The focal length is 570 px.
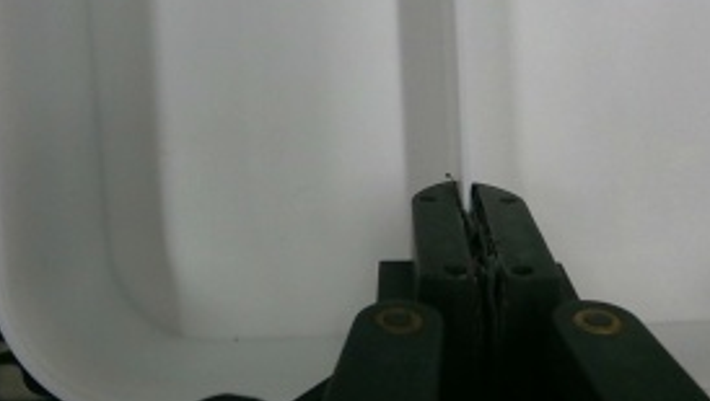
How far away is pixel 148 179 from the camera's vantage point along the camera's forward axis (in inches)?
7.11

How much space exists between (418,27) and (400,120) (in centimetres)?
2.9

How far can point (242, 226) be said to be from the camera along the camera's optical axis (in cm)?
18.0

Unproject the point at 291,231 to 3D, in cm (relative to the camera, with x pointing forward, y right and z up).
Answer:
(17.8, -1.9, -1.0)

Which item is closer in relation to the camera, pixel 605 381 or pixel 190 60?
pixel 605 381

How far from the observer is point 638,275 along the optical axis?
6.56 inches

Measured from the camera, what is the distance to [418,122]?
6.74 inches

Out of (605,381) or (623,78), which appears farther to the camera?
(623,78)

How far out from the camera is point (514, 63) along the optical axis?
0.549 ft

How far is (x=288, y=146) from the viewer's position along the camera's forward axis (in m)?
0.18

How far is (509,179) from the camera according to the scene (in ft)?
0.56

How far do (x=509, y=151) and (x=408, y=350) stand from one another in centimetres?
11.6

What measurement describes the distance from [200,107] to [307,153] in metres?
0.04

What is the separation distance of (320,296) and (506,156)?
0.07 m

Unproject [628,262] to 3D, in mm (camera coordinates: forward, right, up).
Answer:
(167, 85, -19)

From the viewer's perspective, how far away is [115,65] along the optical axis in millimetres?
178

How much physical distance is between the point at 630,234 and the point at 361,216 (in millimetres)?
84

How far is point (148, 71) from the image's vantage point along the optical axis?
17.9 cm

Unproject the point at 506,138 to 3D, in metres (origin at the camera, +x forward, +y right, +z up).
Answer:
(0.169, 0.047, 0.019)
